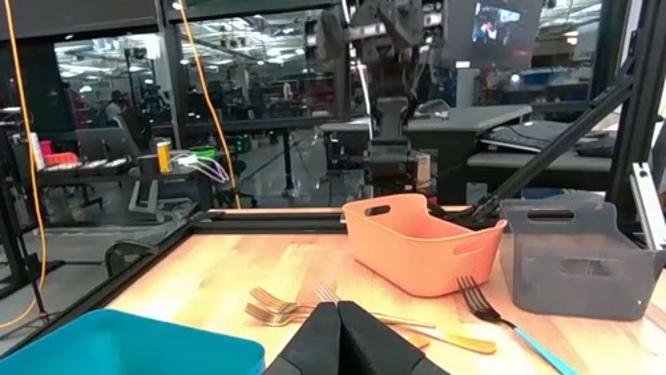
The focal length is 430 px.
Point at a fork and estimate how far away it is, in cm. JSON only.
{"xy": [480, 306], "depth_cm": 48.5}
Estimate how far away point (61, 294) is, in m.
2.605
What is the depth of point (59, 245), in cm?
346.3
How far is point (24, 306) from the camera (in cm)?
251.6
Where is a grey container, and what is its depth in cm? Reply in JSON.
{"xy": [580, 273], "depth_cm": 45.1}
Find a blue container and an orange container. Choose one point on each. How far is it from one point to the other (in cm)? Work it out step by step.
Blue container: at (117, 359), depth ~ 39.9 cm
Orange container: at (424, 251), depth ~ 49.0 cm
Difference across the image ~ 32.8 cm
Depth difference = 49.0 - 39.9 = 9.1 cm
Total distance = sqrt(difference across the image**2 + depth difference**2) = sqrt(32.8**2 + 9.1**2) = 34.0 cm
